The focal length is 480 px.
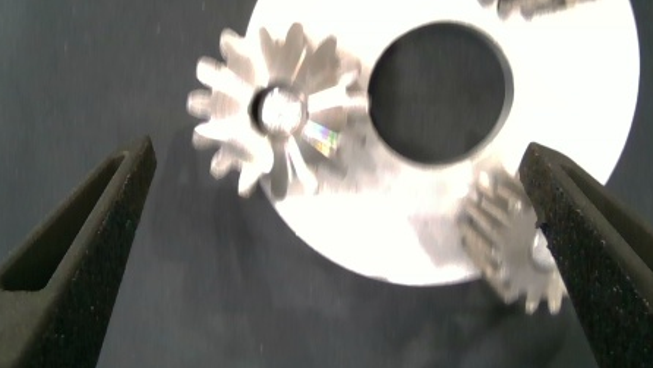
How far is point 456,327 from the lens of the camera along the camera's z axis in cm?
19.5

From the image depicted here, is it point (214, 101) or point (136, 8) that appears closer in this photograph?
point (214, 101)

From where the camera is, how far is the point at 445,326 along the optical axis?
0.195m

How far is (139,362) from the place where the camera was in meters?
0.187

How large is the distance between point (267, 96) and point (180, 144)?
0.165 ft

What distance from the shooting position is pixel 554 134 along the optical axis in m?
0.171

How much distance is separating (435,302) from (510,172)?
5.9 centimetres

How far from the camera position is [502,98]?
6.81 inches

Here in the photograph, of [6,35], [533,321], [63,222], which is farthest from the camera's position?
[533,321]

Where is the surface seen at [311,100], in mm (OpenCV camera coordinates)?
(-5, -24, 134)

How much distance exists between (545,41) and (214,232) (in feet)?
0.438

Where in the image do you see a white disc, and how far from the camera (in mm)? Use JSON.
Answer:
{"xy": [562, 96], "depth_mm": 168}

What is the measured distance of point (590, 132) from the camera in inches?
6.77

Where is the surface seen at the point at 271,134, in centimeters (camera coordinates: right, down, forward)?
(-1.6, -1.4, 13.5)

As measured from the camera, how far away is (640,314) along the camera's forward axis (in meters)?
0.083

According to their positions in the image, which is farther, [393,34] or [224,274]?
[224,274]

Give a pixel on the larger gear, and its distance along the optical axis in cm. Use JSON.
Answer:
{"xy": [275, 110], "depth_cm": 13.4}

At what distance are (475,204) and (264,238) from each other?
0.252 feet

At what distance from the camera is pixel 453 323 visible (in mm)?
195
